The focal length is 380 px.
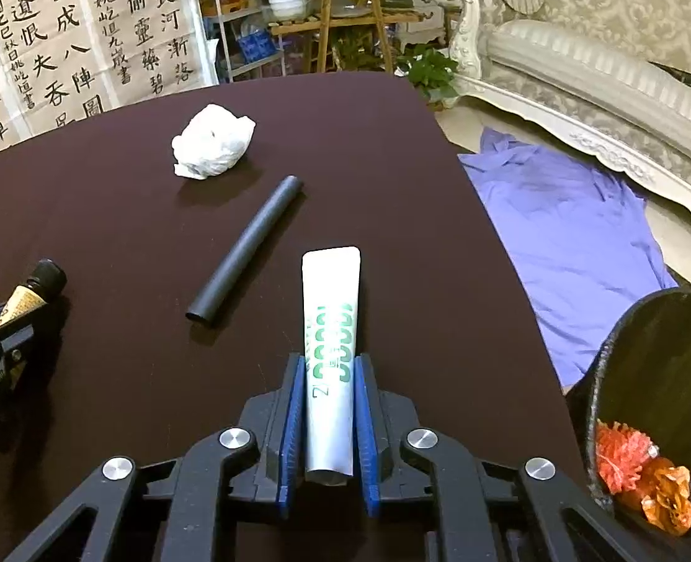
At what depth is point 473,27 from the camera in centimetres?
124.6

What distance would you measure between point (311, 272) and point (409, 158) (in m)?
0.119

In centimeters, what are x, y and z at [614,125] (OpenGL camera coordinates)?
(100.0, 56.5, -106.8)

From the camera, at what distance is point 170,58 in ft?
3.093

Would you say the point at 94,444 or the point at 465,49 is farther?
the point at 465,49

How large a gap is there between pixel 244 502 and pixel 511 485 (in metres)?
0.055

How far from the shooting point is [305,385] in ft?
0.369

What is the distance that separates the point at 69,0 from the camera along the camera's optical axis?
60.0cm

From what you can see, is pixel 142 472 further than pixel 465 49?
No

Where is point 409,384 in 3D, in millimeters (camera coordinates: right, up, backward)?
(23, -37, -132)

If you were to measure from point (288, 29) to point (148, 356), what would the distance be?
4.188 ft

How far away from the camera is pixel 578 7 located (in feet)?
4.067

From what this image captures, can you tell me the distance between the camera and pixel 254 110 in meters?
0.284

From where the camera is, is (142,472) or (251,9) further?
(251,9)

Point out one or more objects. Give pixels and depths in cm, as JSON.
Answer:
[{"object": "white tube", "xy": [330, 318], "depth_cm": 12.9}, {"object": "dark table", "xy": [94, 219], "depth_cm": 20.4}]

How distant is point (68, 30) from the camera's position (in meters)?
0.656

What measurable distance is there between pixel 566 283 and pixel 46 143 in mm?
1122

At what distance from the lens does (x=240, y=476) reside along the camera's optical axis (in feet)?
0.231
